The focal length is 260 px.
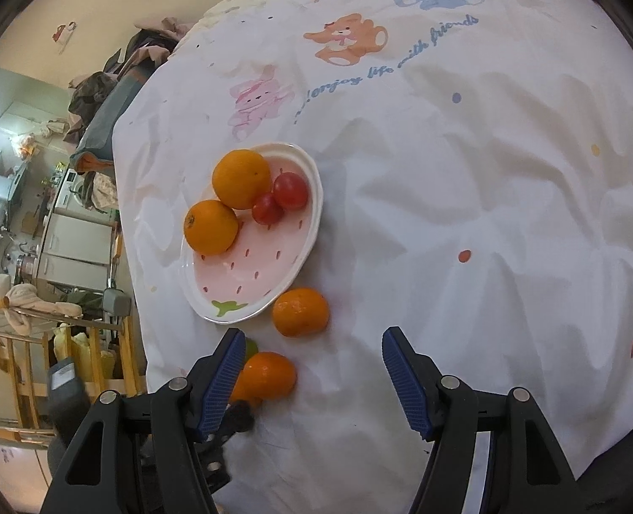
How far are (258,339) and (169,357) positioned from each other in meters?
0.14

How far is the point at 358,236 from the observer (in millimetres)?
191

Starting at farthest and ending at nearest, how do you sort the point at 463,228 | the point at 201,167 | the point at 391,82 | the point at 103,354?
1. the point at 103,354
2. the point at 201,167
3. the point at 391,82
4. the point at 463,228

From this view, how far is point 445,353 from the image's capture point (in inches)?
5.18

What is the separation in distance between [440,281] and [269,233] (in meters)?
0.17

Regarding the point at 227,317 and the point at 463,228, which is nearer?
the point at 463,228

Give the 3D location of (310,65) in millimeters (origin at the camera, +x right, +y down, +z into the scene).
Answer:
(-7, -244, 264)

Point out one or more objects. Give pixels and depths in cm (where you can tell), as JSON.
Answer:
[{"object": "white bear-print sheet", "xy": [472, 175], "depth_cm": 16.1}, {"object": "washing machine", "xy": [69, 188]}]

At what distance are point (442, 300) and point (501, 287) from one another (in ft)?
0.13

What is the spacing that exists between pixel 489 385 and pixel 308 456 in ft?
0.49

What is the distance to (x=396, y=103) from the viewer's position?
20.1cm

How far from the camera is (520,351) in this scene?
4.36 inches

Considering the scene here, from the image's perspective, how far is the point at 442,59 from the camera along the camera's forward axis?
0.577 ft

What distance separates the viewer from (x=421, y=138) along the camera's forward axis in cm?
18.3

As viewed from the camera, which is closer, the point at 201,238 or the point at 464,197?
the point at 464,197

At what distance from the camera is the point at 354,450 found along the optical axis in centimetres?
14.8

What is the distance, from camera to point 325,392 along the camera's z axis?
0.588 feet

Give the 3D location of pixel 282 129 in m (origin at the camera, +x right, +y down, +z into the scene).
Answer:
(-0.040, -0.150, 0.278)
